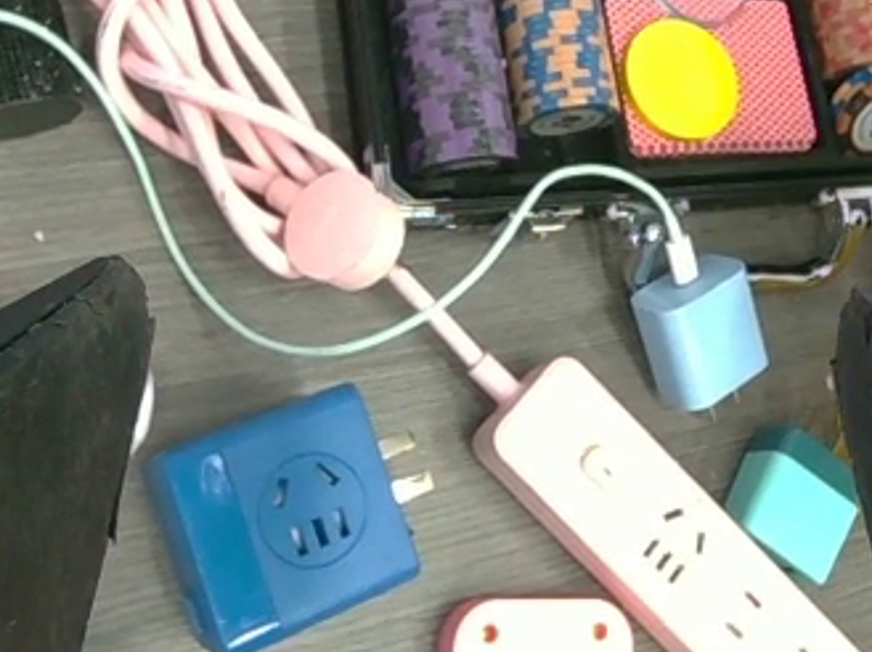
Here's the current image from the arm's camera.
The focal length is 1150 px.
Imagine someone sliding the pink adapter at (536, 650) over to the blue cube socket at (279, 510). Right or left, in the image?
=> left
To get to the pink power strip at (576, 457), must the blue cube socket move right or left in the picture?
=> right
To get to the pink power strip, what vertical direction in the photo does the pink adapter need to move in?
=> up
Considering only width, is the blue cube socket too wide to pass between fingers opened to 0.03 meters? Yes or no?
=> yes
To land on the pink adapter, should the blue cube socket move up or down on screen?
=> down
